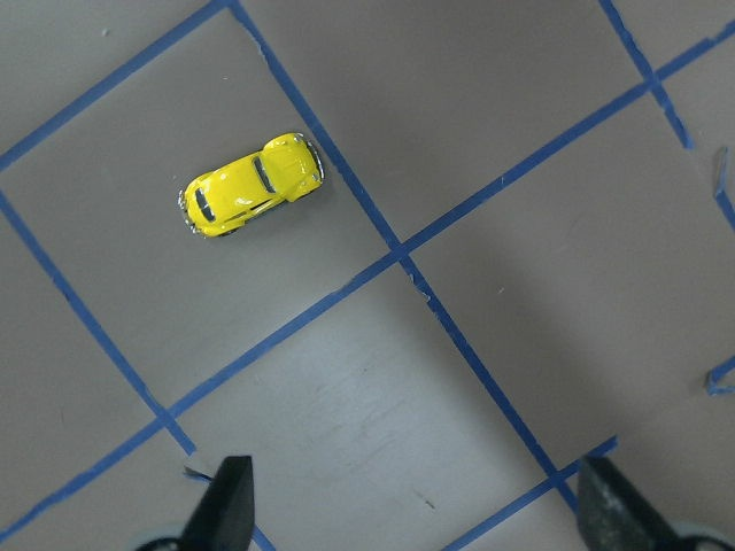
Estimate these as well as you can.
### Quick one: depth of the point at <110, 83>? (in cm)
Looks like 39.4 centimeters.

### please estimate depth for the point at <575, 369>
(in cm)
Somewhere near 43.3 centimeters.

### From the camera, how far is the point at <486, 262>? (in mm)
It's roughly 420 millimeters from the lens.

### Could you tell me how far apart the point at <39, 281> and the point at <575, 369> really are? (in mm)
About 431 millimeters apart.

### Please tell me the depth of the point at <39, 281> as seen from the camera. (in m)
Roughly 0.411 meters from the viewpoint.

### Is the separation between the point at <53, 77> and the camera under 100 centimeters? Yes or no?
yes

